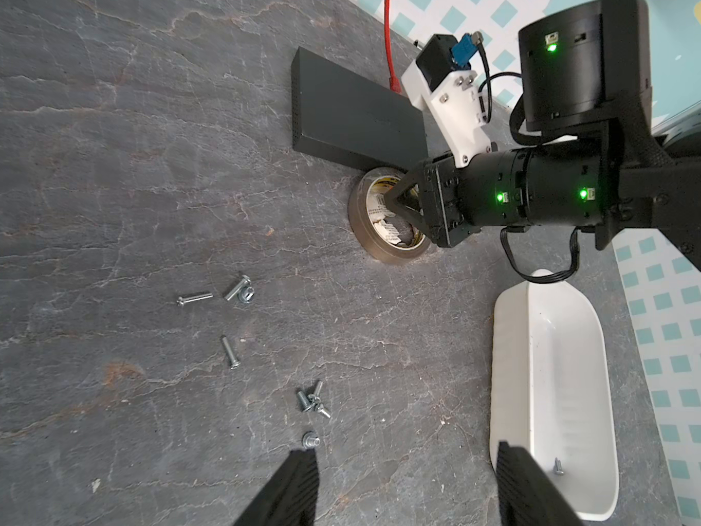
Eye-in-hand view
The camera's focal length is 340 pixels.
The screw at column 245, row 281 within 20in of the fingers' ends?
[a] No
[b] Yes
[b] Yes

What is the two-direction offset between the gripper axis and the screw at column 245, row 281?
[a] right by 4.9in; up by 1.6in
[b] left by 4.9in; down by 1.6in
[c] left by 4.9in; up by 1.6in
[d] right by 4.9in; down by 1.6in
[b] left by 4.9in; down by 1.6in

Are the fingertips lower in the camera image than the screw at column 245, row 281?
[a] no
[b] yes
[b] yes

